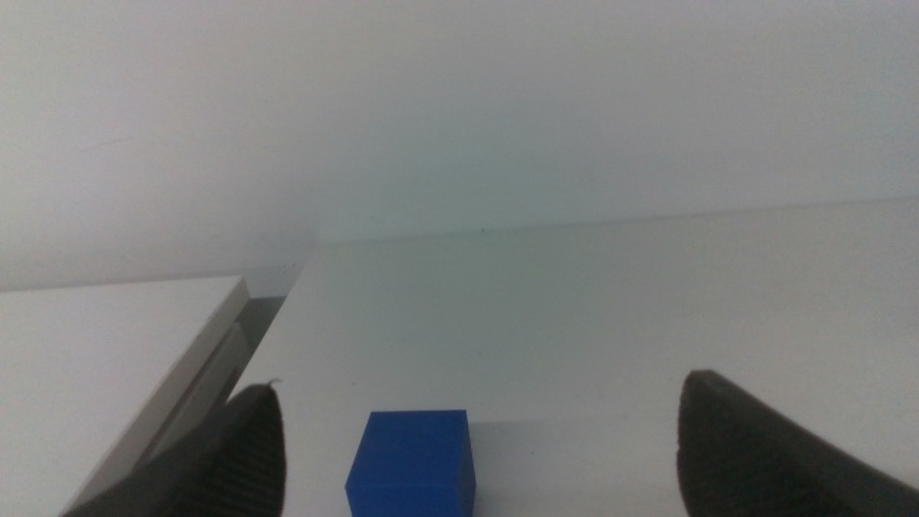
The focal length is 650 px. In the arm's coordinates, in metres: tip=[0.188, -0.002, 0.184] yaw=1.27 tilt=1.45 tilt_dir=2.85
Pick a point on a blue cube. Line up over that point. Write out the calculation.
Blue cube: pixel (412, 473)
Spot straight below the gripper: below the image
Error right in the image ≈ -0.034 m
Error up in the image ≈ 0.127 m
Image right, in the arm's axes = (cos(yaw), sin(yaw)) = (cos(1.27), sin(1.27)) = (0.296, 0.955)
Image up, in the arm's axes = (-sin(yaw), cos(yaw)) = (-0.955, 0.296)
Move = error right · image right + error up · image up = -0.034 · (0.296, 0.955) + 0.127 · (-0.955, 0.296) = (-0.131, 0.005) m
New position = tip + move = (0.188, -0.002) + (-0.131, 0.005) = (0.057, 0.003) m
Distance to move = √((-0.131)² + 0.005²) = 0.131 m
Already lined up (within 0.02 m)? 0.131 ≥ 0.02, so no
